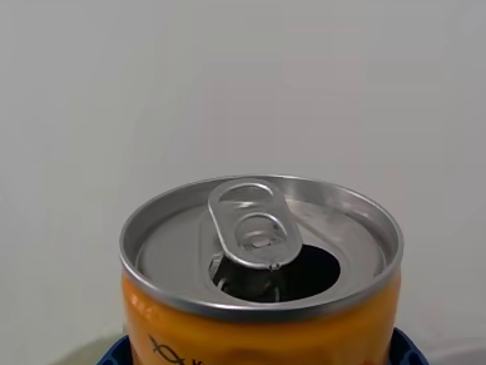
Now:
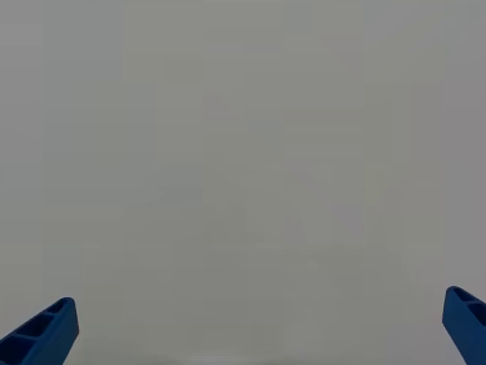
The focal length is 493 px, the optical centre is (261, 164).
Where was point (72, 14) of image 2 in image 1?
[411, 19]
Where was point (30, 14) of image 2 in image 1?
[372, 20]
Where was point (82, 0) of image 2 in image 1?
[421, 5]
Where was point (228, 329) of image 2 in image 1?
out of view
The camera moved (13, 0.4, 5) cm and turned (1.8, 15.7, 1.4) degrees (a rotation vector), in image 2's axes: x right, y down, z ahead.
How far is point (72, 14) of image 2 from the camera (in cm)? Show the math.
Match in image 1: (411, 19)
Lens distortion: small
Without the rotation = (411, 19) rotated by (-1.8, -15.7, -1.4) degrees = (268, 40)
Parallax in x = 268 - 72 = 196 px
Pixels from centre = 268 - 261 = 7 px
Depth = (focal length * move right - pixels from centre * move ahead) / parallax = (493 * 13 - 7 * 5) / 196 = (6409 - 35) / 196 = 6374 / 196 = 32.5 cm
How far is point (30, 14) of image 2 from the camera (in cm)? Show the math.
Match in image 1: (372, 20)
Lens distortion: small
Without the rotation = (372, 20) rotated by (-1.8, -15.7, -1.4) degrees = (231, 39)
Parallax in x = 231 - 30 = 201 px
Pixels from centre = 231 - 261 = -30 px
Depth = (focal length * move right - pixels from centre * move ahead) / parallax = (493 * 13 - (-30) * 5) / 201 = (6409 - (-150)) / 201 = 6559 / 201 = 32.6 cm
